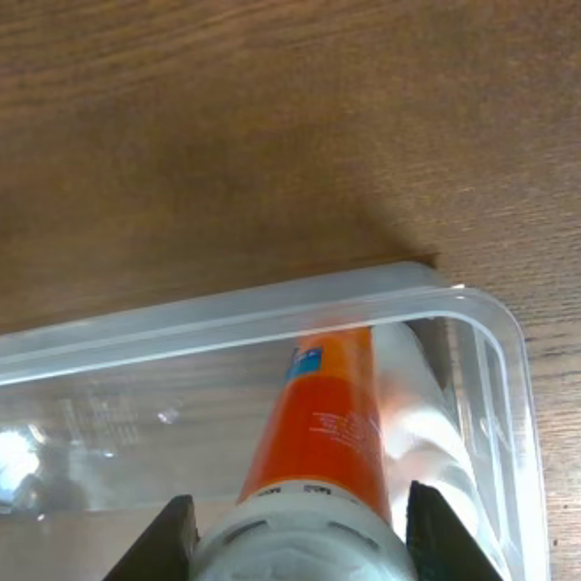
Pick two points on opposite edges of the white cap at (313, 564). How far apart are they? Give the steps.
Real size ≈ 3.0 cm
Endpoints: (191, 564), (412, 564)
Apparent size = 412 - 191 = 221 px
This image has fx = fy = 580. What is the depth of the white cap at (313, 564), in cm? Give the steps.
Distance from the camera = focal length × real size / apparent size = 580 × 3.0 / 221 = 7.9 cm
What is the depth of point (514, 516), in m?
0.185
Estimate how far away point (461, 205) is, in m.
0.249
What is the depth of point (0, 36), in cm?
25.7
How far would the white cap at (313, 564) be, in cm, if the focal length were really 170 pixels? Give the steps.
Distance from the camera = focal length × real size / apparent size = 170 × 3.0 / 221 = 2.3 cm
